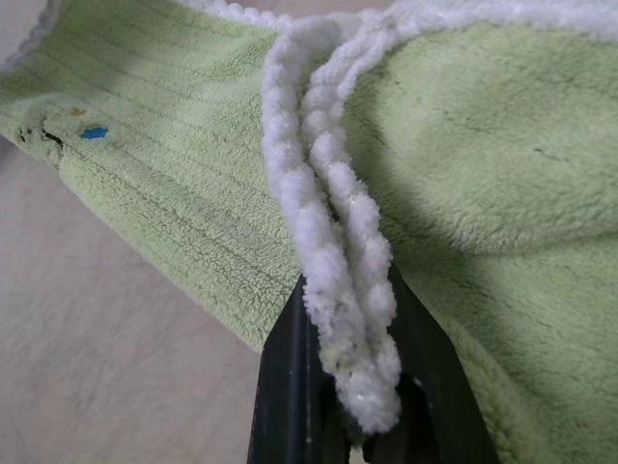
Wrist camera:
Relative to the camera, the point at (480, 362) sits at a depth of 2.9 inches.
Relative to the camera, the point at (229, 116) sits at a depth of 4.8 inches.
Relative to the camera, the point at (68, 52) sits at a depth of 6.9 inches.
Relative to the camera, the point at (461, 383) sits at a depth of 2.3 inches.
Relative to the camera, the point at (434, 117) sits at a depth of 3.2 inches.
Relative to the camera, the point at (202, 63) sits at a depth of 5.7 inches.
